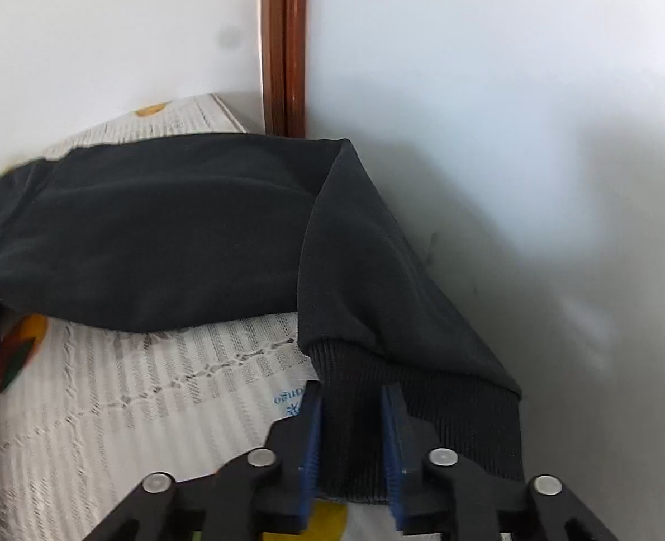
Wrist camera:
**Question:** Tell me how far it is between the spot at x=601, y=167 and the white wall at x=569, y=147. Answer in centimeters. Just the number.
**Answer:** 2.3

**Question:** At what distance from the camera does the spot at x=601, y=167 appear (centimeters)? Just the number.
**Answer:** 14.0

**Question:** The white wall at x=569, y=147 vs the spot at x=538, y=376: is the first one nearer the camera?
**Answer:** Yes

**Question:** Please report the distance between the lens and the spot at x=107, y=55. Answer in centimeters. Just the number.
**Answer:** 30.9

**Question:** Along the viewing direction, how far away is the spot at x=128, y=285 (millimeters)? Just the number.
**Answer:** 154

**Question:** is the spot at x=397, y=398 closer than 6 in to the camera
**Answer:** Yes

